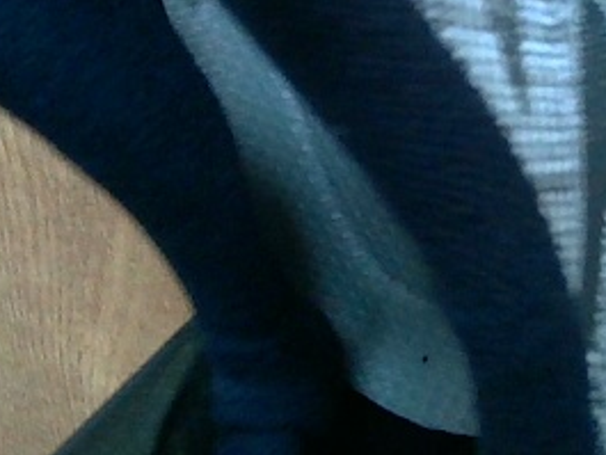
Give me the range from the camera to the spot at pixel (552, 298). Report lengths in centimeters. 6.5 cm
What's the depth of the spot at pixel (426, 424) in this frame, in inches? 3.7 in
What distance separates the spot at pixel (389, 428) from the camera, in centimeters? 9.6 cm
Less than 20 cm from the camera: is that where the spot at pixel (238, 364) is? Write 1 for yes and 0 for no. 1
